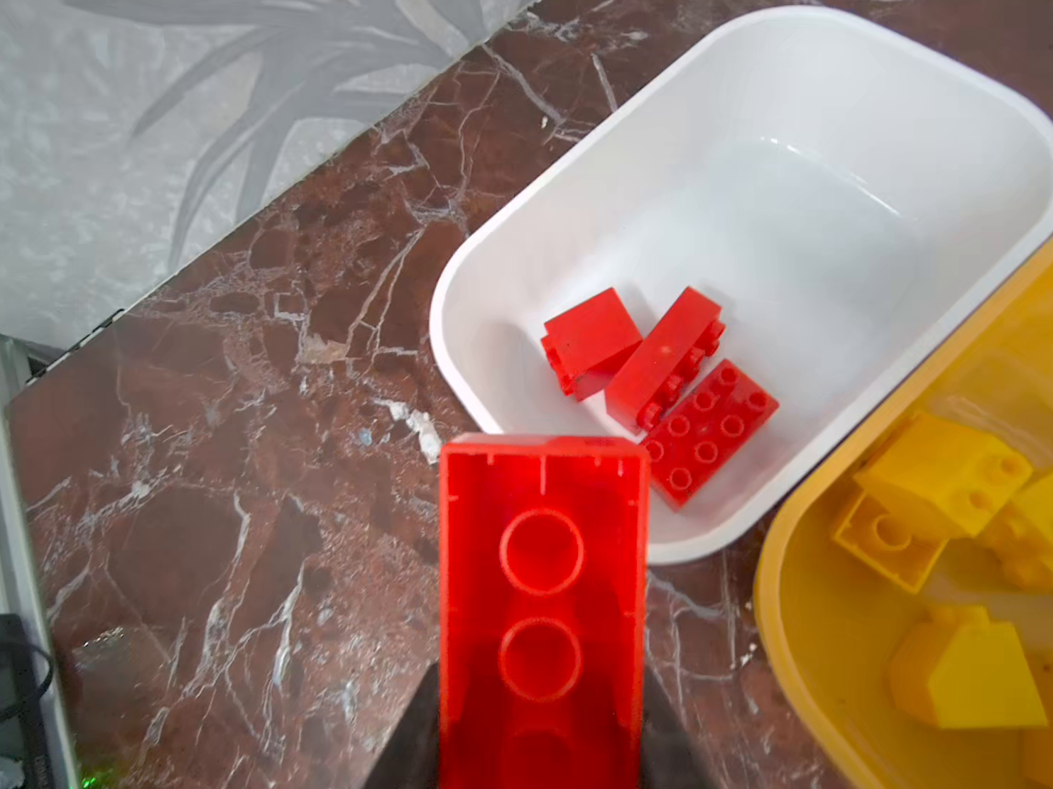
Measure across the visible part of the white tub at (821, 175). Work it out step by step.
Actual size: about 16.3 cm
Opposite edges: (610, 116), (885, 395)
Size in pixels = sqrt((885 - 610)^2 + (395 - 116)^2) = 392 px
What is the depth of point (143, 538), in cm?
28.2
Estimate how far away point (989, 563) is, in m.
0.196
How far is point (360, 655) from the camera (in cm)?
23.7
